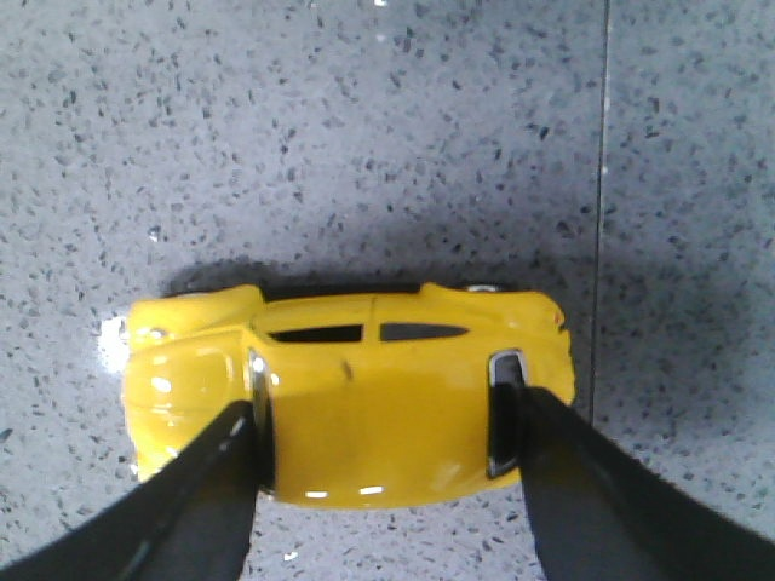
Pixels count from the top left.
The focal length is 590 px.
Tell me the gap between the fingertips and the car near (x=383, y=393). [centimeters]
1.0
